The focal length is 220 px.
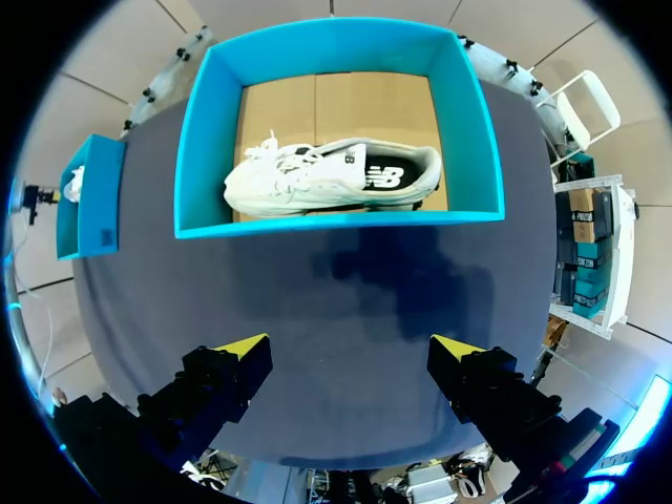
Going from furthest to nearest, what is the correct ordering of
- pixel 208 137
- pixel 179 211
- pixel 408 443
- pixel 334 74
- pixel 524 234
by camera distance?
pixel 408 443 > pixel 524 234 > pixel 334 74 > pixel 208 137 > pixel 179 211

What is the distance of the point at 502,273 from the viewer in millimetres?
347

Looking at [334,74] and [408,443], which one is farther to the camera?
[408,443]

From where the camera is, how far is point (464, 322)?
357mm

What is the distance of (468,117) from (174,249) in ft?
1.781

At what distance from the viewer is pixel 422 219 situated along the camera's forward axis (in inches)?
7.74

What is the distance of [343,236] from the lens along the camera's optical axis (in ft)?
1.103

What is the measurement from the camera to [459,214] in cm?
19.7

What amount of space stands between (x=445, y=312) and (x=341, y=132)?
1.143ft

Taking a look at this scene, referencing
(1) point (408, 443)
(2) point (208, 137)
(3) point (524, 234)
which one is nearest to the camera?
(2) point (208, 137)

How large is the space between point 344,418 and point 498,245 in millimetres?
460

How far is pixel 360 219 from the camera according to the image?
0.197 metres

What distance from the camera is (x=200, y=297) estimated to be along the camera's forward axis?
1.131 feet

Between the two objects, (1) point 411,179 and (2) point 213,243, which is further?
(2) point 213,243

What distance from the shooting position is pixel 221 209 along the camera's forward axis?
0.289m

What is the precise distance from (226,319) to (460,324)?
429 mm

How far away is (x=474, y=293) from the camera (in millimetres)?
350

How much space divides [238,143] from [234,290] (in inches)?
10.11

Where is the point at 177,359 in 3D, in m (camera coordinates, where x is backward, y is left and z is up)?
(-0.361, 0.406, -0.239)

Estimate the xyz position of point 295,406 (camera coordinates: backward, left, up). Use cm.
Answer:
(-37.3, 11.4, -30.7)

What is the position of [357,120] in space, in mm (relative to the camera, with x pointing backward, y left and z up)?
(-312, -11, 226)

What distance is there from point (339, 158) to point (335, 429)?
515 millimetres
